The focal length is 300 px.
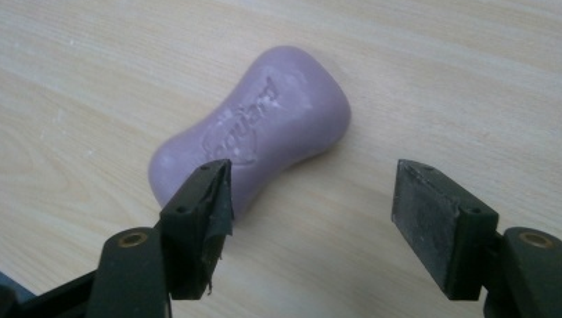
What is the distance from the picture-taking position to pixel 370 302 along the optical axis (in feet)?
0.452

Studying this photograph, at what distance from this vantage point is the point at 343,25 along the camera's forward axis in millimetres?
145

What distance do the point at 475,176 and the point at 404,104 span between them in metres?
0.044

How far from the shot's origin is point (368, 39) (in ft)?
0.468

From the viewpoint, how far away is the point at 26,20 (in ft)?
0.607

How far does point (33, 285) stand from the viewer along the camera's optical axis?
0.578 ft

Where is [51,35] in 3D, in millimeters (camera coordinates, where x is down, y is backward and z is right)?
(-74, -181, -137)

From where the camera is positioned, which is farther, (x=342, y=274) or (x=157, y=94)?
(x=157, y=94)

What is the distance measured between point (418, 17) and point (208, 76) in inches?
4.20

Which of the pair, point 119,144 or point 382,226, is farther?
point 119,144

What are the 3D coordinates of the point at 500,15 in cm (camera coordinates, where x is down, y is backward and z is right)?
(-6.4, -13.1, 9.7)

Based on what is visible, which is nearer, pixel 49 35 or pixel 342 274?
pixel 342 274

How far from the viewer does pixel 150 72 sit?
0.166 meters

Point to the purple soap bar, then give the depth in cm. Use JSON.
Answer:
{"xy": [259, 125], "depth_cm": 12.5}

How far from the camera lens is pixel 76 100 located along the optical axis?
0.574 feet

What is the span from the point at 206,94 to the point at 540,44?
0.155m

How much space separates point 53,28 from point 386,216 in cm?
21.7

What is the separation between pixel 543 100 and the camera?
12.7 cm
